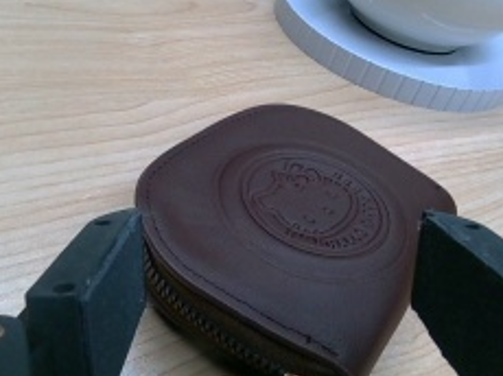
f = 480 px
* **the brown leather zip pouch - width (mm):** 84
